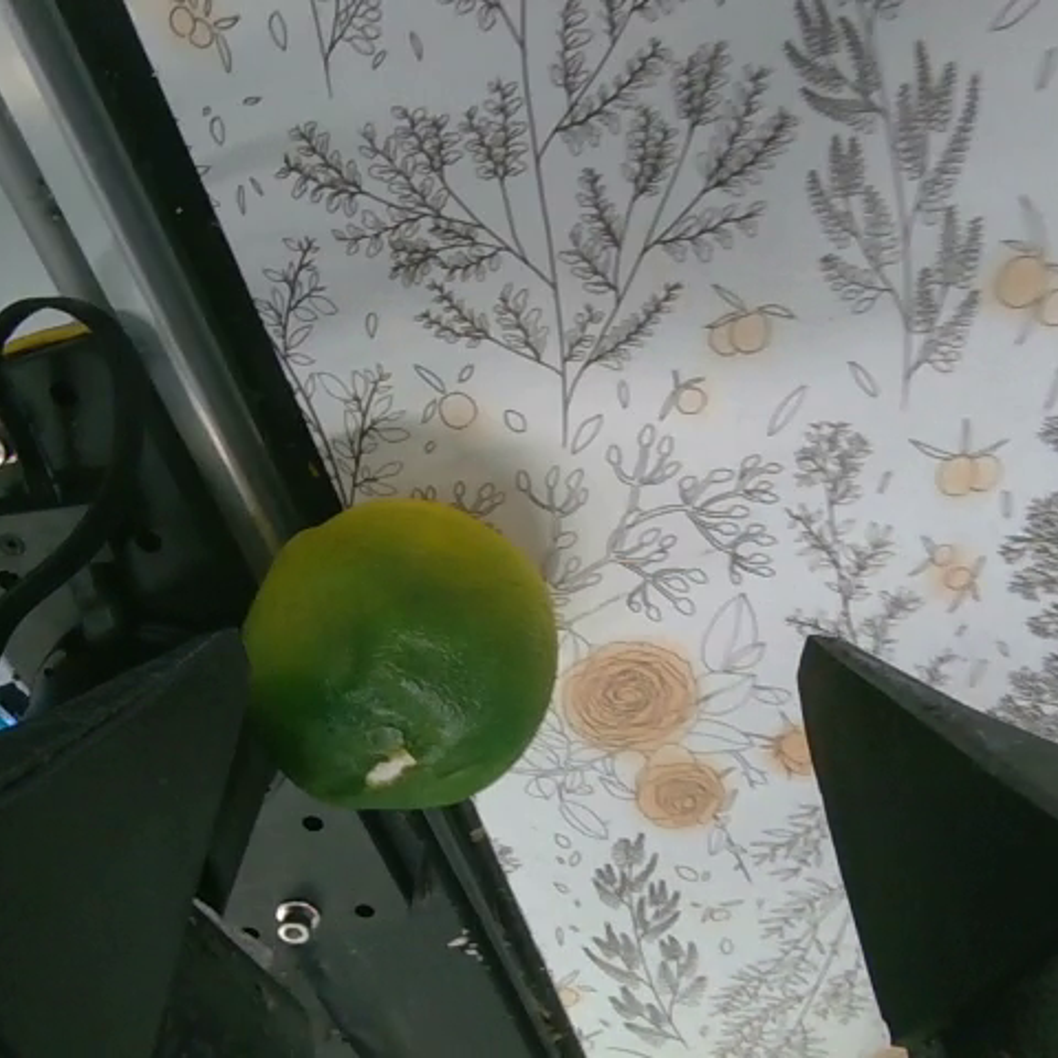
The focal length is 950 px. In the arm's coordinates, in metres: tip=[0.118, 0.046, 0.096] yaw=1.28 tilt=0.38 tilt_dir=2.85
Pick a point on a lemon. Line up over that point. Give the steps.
Lemon: at (402, 611)
Where the gripper would land: (524, 439)
Gap right in the image ≈ -0.022 m
Gap up in the image ≈ -0.009 m
Image right, in the arm's axes = (cos(yaw), sin(yaw)) = (cos(1.28), sin(1.28)) = (0.287, 0.958)
Image up, in the arm's axes = (-sin(yaw), cos(yaw)) = (-0.958, 0.287)
Move = gap right × image right + gap up × image up = -0.022 × (0.287, 0.958) + (-0.009) × (-0.958, 0.287) = (0.002, -0.024) m
New position = tip + move = (0.118, 0.046) + (0.002, -0.024) = (0.120, 0.022) m
Distance to move = √(0.002² + (-0.024)²) = 0.024 m
Lined up before the move (within 0.02 m)? 0.024 ≥ 0.02, so no
